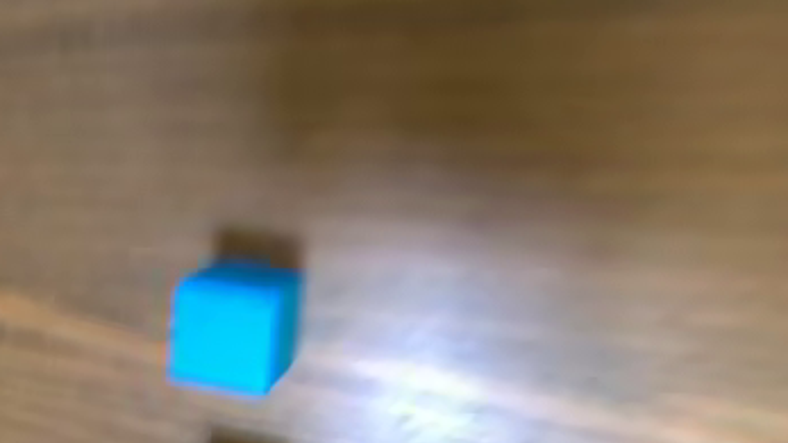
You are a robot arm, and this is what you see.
1. Grasp planning: width of the blue cube?
a) 3 centimetres
b) 2 centimetres
a
